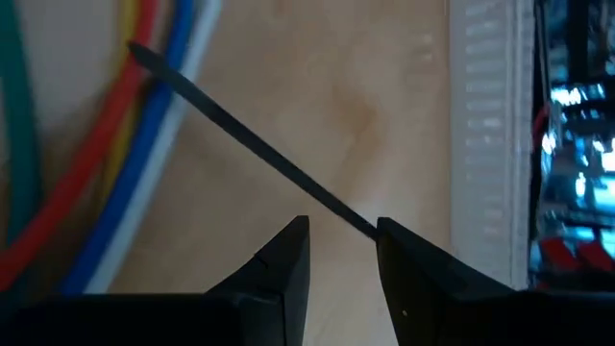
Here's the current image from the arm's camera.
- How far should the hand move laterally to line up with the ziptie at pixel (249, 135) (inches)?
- 1.3 in left or so.
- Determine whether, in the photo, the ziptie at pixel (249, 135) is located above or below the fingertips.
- In the photo, the ziptie at pixel (249, 135) is above the fingertips.
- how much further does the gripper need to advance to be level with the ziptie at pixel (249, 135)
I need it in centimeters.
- Around 1.5 cm forward.
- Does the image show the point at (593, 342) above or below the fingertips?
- In the image, the point at (593, 342) is below the fingertips.
